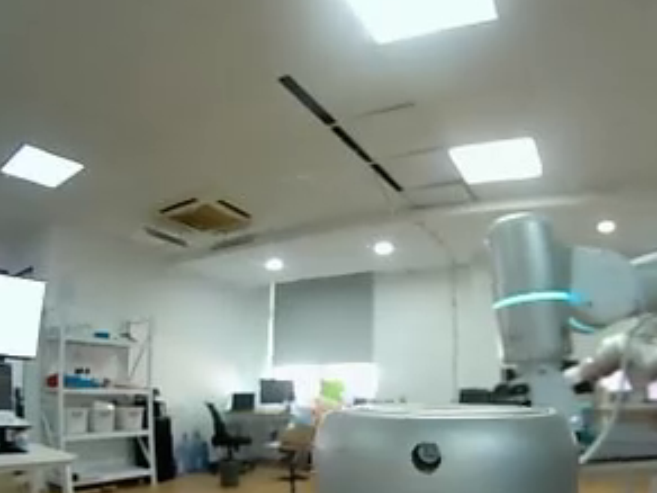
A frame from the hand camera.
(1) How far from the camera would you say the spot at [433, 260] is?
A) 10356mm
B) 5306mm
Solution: B) 5306mm
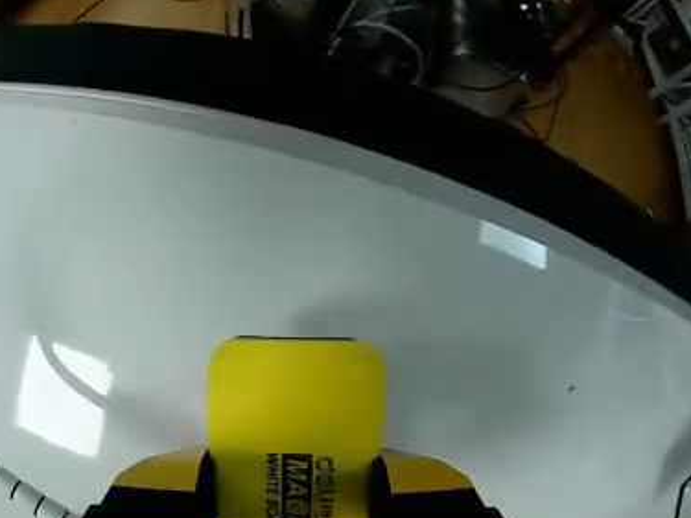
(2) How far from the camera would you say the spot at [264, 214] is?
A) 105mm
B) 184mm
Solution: B) 184mm
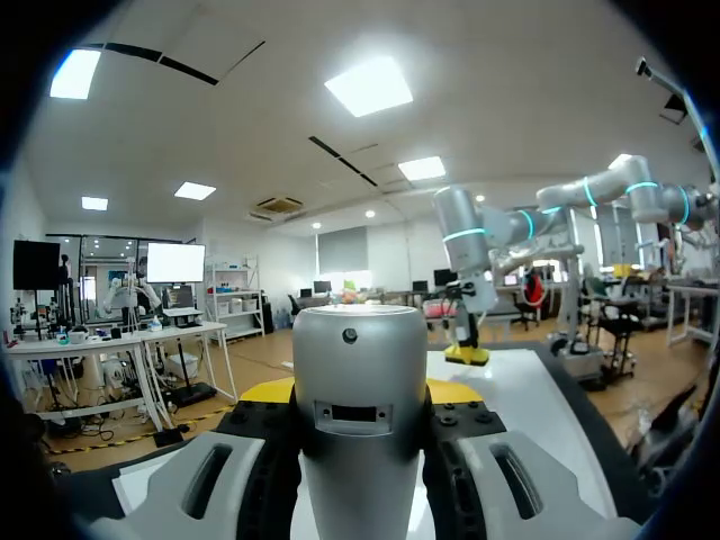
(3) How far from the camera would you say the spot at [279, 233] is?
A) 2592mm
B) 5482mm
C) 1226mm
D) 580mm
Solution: B) 5482mm
